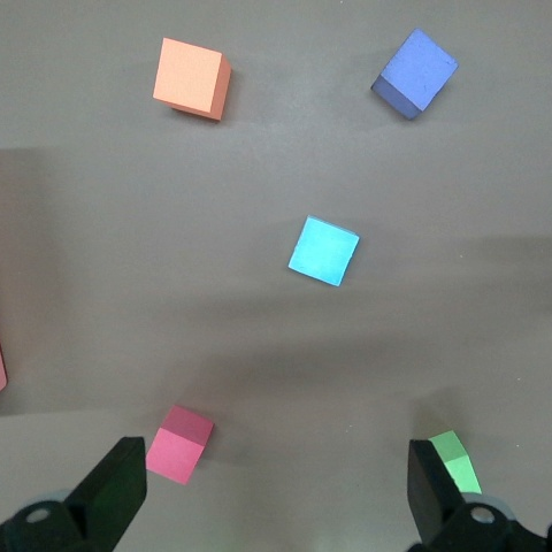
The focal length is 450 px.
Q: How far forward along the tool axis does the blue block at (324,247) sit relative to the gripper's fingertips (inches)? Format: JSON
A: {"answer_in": 13}
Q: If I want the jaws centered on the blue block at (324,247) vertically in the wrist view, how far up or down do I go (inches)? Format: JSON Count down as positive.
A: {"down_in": -3}
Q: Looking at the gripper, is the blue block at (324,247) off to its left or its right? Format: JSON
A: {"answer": "right"}
